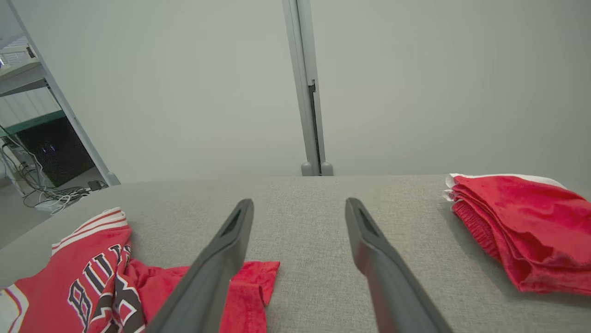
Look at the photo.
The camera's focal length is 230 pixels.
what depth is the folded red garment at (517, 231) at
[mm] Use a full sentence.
The folded red garment at (517, 231) sits 199 millimeters from the camera.
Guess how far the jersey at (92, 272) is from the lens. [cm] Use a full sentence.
The distance between the lens and the jersey at (92, 272) is 24.6 centimeters.
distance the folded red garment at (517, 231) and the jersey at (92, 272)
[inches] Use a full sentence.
A straight line from the folded red garment at (517, 231) to the jersey at (92, 272) would be 17.1 inches long.
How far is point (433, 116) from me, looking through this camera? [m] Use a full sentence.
From the viewpoint of this photo, point (433, 116) is 0.633 meters away.
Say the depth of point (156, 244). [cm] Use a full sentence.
The estimated depth of point (156, 244) from the camera is 33.7 centimeters.
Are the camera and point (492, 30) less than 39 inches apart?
yes
